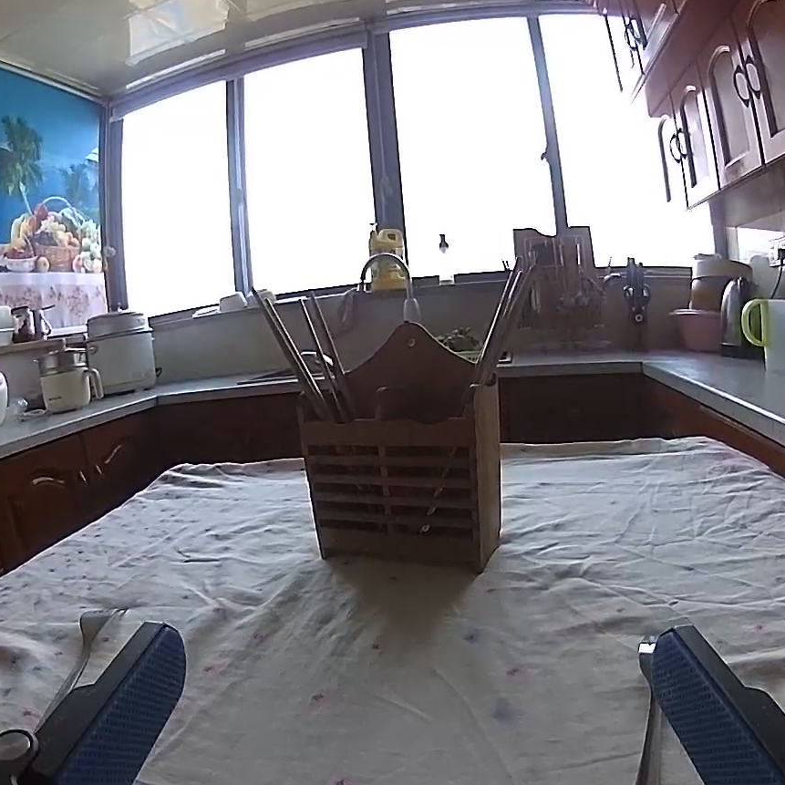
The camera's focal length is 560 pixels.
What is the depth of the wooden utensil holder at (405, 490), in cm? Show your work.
Physical size: about 15.3 cm
Edge pixels: (309, 486), (500, 477)
Apparent size = sqrt((500 - 309)^2 + (486 - 477)^2) = 191 px
Distance from the camera = focal length * physical size / apparent size = 560 * 15.3 / 191 = 44.9 cm
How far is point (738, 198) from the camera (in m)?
1.29
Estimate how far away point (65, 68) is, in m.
1.66
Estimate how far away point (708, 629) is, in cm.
29.3
